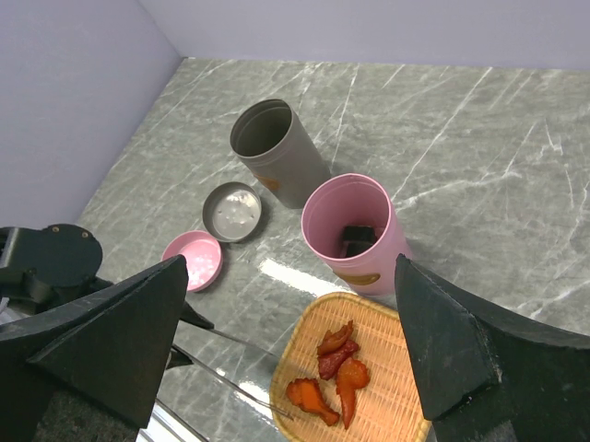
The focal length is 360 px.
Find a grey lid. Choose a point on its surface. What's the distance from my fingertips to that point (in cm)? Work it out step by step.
Where the fingertips would meet: at (289, 264), depth ≈ 14.9 cm
Grey lid: at (232, 207), depth ≈ 66.2 cm
Forward = object depth - fingertip depth = 66.2 - 14.9 = 51.3 cm
Right of the fingertips ≈ -12.1 cm
Down from the fingertips ≈ -4.0 cm
Straight-line distance = sqrt(forward^2 + right^2 + down^2) = sqrt(51.3^2 + (-12.1)^2 + (-4.0)^2) = 52.9 cm
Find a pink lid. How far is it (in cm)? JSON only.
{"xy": [197, 246], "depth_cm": 65.9}
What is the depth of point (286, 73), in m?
0.794
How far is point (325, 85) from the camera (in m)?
0.730
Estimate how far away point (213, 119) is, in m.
0.825
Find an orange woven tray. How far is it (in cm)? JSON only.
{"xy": [388, 414], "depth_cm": 42.7}
